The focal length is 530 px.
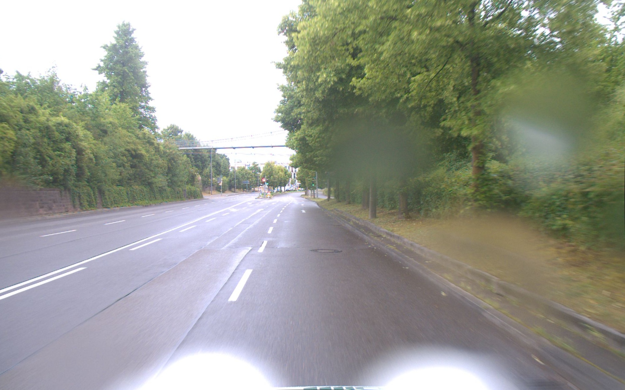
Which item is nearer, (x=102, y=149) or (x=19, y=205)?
(x=19, y=205)

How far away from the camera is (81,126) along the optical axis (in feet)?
102

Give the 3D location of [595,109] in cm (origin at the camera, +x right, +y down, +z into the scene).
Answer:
(1249, -355, 2361)

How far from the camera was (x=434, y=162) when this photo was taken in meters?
42.6

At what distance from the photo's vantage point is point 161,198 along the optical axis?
50.1 meters

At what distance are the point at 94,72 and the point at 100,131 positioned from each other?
2548 centimetres

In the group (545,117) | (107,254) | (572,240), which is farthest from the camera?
(545,117)

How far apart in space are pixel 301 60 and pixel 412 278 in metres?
5.14

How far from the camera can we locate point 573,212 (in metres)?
9.10

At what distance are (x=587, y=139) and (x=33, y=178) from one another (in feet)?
79.3

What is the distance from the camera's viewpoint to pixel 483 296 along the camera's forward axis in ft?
23.2

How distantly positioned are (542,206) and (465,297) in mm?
3689

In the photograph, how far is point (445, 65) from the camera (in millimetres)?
12705

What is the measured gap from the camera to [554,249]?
8803 mm

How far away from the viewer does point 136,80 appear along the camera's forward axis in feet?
213

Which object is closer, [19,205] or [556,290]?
[556,290]

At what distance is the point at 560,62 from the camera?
12.1 metres

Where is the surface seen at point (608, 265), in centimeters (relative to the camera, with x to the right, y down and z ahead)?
(399, 96, 719)

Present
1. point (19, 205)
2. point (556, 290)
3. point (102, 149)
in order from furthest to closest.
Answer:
point (102, 149)
point (19, 205)
point (556, 290)

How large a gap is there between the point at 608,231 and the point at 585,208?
2.08 feet

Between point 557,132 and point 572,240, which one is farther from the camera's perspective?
point 557,132

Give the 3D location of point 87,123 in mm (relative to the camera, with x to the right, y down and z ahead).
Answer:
(-15961, -4494, 36436)

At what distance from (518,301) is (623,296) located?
120 cm
